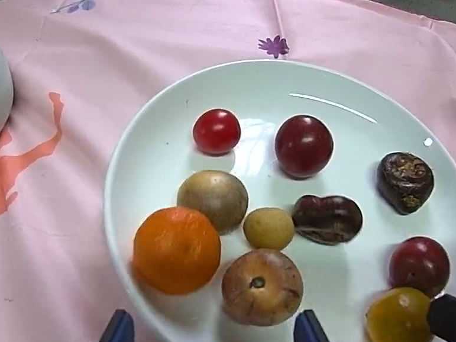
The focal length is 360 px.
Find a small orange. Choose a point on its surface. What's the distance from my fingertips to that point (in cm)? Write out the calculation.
Where the fingertips would meet: pixel (211, 319), depth ≈ 13.1 cm
Small orange: pixel (177, 247), depth ≈ 17.6 cm
Ahead = object depth - fingertip depth = 17.6 - 13.1 = 4.5 cm
Right of the fingertips ≈ -1.6 cm
Down from the fingertips ≈ -2.4 cm
Distance = √(ahead² + right² + down²) = √(4.5² + (-1.6)² + (-2.4)²) = 5.3 cm
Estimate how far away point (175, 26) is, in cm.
32.2
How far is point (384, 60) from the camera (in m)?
0.33
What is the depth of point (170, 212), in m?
0.18
